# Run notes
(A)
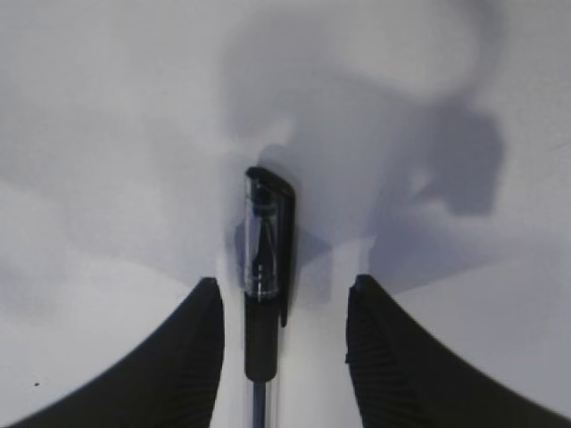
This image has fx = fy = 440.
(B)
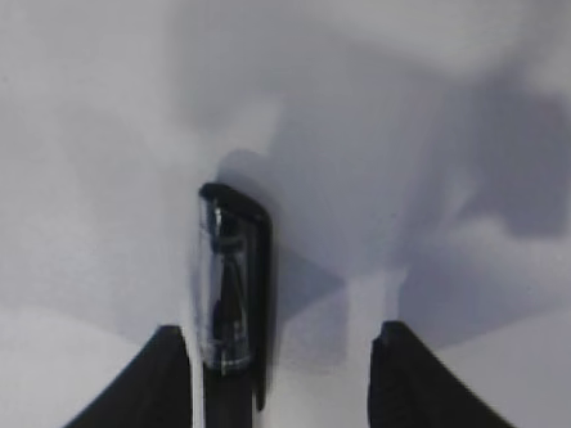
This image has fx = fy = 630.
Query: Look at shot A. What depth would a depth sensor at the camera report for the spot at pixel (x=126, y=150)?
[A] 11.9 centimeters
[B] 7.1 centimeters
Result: [A]
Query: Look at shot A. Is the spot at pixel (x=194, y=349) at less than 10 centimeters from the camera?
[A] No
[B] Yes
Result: [B]
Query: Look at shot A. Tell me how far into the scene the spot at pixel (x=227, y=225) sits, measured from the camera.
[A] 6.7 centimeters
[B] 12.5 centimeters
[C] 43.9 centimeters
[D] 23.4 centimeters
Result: [B]
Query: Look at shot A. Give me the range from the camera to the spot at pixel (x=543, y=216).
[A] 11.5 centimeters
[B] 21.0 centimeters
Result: [A]
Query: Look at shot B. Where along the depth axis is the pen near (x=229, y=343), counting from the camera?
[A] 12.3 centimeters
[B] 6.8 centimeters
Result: [A]
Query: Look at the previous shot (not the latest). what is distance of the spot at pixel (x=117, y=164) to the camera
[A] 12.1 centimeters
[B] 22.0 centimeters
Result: [A]
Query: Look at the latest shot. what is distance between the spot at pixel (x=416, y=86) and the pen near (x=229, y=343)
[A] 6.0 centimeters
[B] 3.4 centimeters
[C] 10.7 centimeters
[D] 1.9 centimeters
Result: [A]
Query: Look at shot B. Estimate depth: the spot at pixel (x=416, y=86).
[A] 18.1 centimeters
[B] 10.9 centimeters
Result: [B]
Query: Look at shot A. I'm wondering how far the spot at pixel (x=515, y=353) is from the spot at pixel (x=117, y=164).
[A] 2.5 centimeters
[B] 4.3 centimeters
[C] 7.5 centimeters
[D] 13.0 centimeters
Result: [D]
